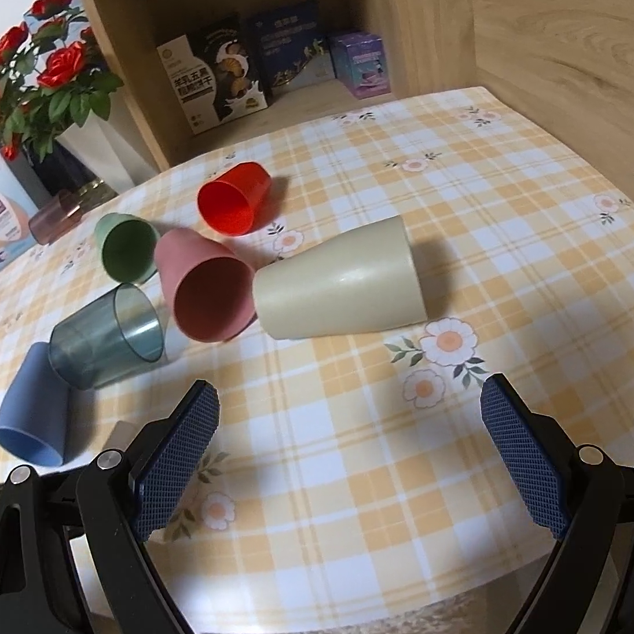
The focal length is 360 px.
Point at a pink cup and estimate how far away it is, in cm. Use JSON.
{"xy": [206, 283], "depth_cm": 29.0}
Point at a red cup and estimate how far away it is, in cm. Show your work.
Pixel: (235, 212)
Endpoints: (205, 220), (271, 181)
Size in pixels = √((271 - 205)² + (220 - 181)²) = 77 px
Real size ≈ 8.0 cm
Distance from the camera = focal length · real size / size in pixels = 360 · 8.0 / 77 = 37.4 cm
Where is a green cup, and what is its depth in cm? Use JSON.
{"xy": [125, 238], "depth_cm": 34.0}
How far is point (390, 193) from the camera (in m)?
0.35
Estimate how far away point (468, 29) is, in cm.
43.3
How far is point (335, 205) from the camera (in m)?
0.35
